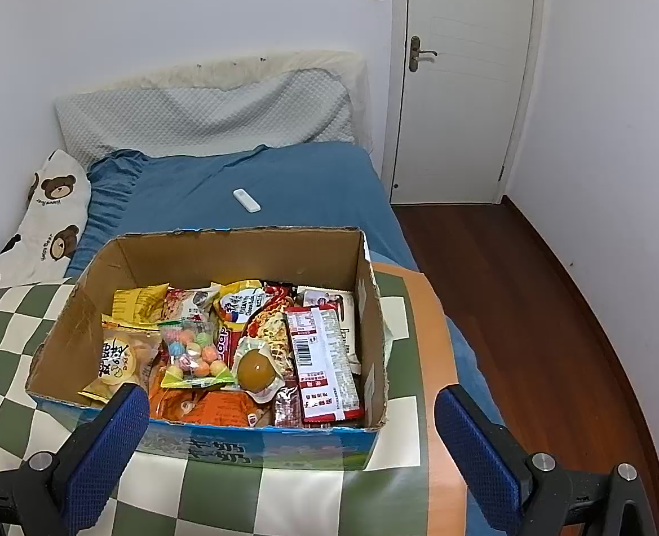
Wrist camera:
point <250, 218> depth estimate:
1.146m
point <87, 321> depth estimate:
0.333m
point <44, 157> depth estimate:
1.135m
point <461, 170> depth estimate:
1.932m
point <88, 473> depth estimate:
0.056m
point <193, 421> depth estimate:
0.272m
